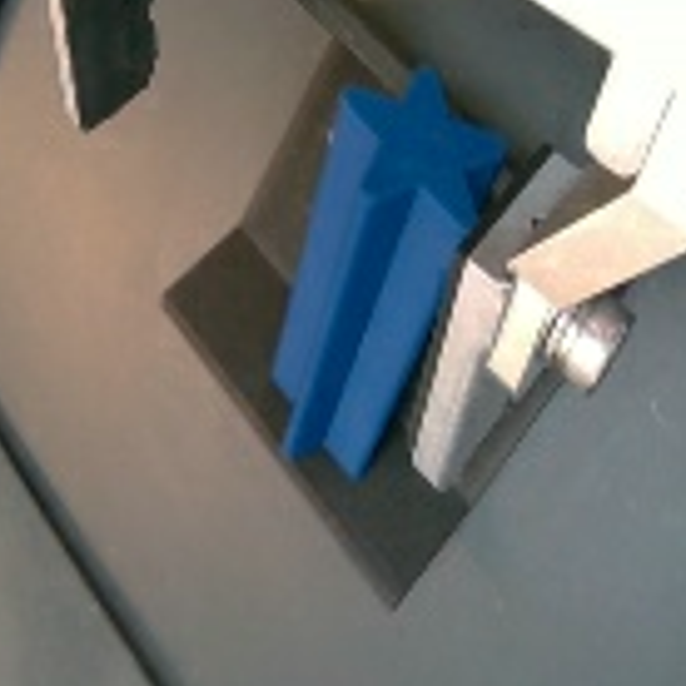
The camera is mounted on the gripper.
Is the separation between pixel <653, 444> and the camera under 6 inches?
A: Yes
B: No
B
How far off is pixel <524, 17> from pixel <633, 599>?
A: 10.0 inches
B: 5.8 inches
B
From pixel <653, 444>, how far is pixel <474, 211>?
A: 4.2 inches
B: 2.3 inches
A
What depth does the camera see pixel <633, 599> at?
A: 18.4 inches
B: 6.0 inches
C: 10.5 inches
C
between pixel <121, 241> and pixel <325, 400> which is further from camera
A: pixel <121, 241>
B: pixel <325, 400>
A
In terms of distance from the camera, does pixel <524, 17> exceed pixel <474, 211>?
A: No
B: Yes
B
